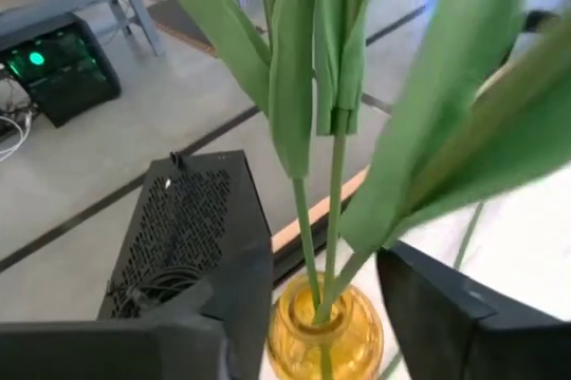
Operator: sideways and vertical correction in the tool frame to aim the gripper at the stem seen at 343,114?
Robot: 0.7 cm right; 4.1 cm up.
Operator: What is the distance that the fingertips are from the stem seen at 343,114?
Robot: 4.7 cm.
